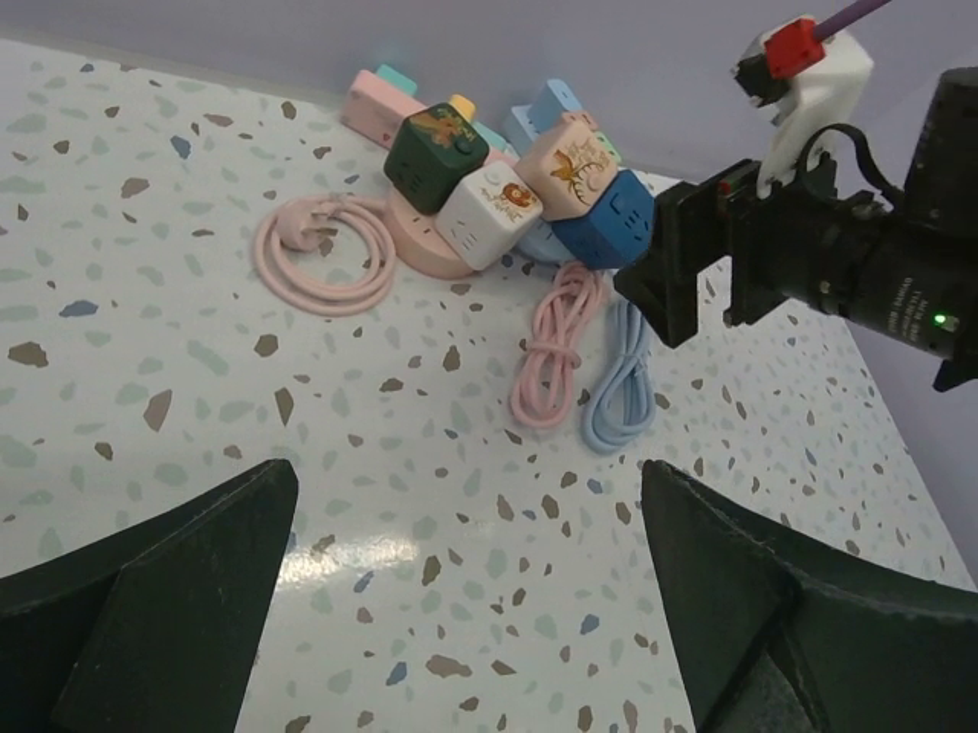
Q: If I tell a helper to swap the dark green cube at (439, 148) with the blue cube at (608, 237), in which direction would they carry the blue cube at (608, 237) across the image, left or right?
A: Left
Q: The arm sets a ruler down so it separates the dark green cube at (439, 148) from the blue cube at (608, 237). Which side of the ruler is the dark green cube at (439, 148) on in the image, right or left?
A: Left
